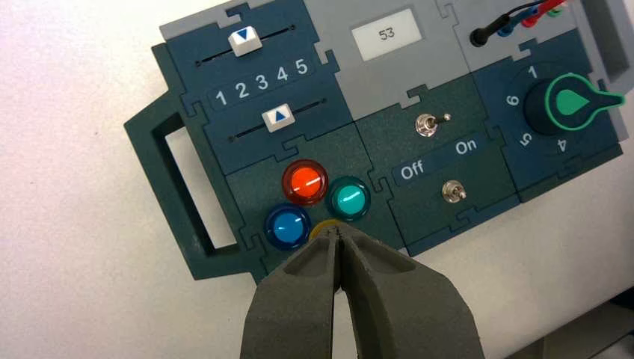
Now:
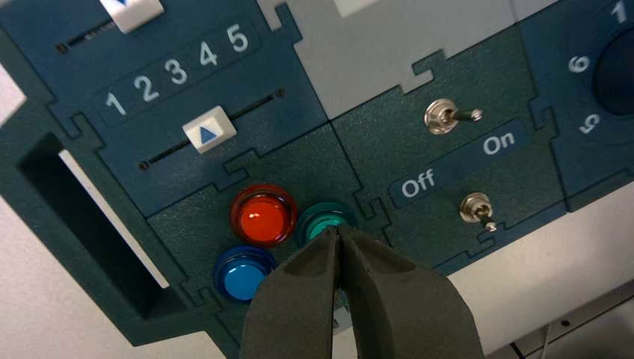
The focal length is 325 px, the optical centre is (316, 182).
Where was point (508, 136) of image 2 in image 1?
[472, 142]
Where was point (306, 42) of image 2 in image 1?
[342, 72]
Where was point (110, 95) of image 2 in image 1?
[219, 92]
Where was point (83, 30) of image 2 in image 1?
[213, 53]
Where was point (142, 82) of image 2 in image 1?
[240, 86]
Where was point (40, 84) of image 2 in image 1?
[179, 82]
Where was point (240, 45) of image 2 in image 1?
[302, 70]
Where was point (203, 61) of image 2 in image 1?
[279, 77]
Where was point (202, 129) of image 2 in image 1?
[277, 112]
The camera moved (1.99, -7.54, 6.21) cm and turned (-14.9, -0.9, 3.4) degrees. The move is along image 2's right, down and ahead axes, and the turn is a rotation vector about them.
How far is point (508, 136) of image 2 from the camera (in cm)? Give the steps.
Match in image 1: (472, 142)
Lens distortion: small
With the camera's turn undone = (472, 142) rotated by (14.9, 0.9, -3.4) degrees = (485, 40)
Shift in y = 40 − 136 = -96 px
Pixels from centre = 40 − 182 = -142 px
Depth = (focal length × move down − pixels from centre × move ahead) / shift = (325 × (-7.54) − (-142) × 6.21) / (-96) = (-2450.5 − (-881.82)) / (-96) = -1568.68 / (-96) = 16.3 cm
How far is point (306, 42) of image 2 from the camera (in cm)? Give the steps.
Match in image 1: (342, 72)
Lens distortion: small
With the camera's turn undone = (342, 72) rotated by (14.9, 0.9, -3.4) degrees = (341, -36)
Shift in y = -36 − 42 = -78 px
Pixels from centre = -36 − 182 = -218 px
Depth = (focal length × move down − pixels from centre × move ahead) / shift = (325 × (-7.54) − (-218) × 6.21) / (-78) = (-2450.5 − (-1353.78)) / (-78) = -1096.72 / (-78) = 14.1 cm
